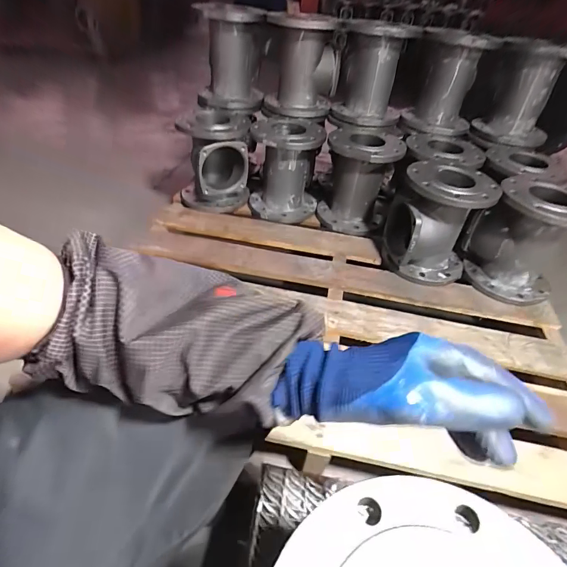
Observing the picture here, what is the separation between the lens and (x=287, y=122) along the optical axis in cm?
107.2

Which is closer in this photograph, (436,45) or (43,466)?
(43,466)

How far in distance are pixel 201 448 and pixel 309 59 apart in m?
1.08

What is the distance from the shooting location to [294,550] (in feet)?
0.78

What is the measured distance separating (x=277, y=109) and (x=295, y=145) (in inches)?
8.25

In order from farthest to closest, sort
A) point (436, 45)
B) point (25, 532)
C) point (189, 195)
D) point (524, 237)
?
point (189, 195)
point (436, 45)
point (524, 237)
point (25, 532)

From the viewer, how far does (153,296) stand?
0.28 metres

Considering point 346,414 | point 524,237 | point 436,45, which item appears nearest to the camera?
point 346,414

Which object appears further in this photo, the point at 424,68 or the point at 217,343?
the point at 424,68

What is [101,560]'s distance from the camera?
11.71 inches

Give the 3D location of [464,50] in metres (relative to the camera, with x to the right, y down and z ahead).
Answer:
(0.455, -0.585, 0.932)

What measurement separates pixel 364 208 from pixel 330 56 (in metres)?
0.44

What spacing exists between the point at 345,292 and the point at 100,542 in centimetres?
73.0

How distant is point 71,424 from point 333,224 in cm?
91.4

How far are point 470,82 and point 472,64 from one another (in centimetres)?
7.7

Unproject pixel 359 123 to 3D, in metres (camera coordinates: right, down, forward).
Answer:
(0.217, -0.456, 1.060)

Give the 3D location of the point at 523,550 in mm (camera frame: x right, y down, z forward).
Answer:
(159, 176, 245)

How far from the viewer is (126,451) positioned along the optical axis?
30.9cm

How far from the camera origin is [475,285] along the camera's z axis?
962mm

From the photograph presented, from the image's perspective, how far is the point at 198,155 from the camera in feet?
3.32

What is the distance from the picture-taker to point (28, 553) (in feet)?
0.91

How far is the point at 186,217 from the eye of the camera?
1075 millimetres
